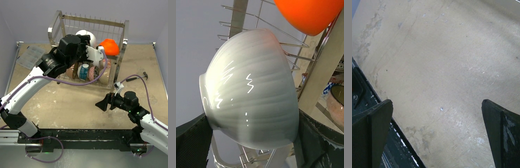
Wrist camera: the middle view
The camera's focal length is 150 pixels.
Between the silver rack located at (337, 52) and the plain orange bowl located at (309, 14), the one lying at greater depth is the silver rack.
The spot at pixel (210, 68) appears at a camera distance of 12 centimetres.
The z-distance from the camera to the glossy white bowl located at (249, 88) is 10 centimetres.
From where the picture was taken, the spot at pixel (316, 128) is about 9 centimetres away.
